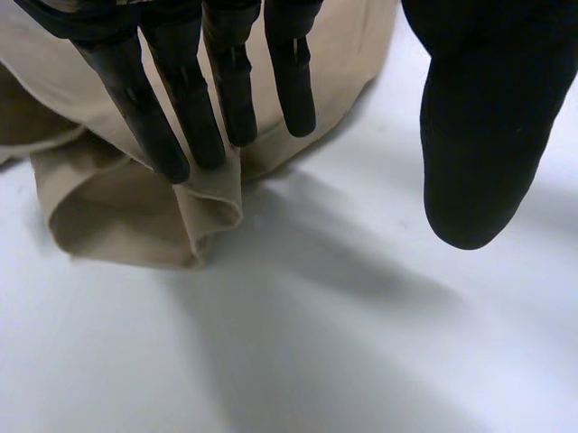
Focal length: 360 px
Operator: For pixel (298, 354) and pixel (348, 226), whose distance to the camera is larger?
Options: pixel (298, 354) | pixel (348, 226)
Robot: pixel (348, 226)
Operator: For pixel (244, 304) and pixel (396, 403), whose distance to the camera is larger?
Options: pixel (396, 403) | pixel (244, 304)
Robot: pixel (244, 304)
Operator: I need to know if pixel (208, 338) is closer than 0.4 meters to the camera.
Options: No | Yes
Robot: Yes
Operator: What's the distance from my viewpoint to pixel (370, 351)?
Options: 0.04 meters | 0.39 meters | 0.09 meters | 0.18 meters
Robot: 0.18 meters
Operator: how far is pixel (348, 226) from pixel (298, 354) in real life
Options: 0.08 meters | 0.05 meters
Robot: 0.08 meters
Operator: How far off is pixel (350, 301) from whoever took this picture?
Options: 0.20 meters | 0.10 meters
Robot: 0.20 meters
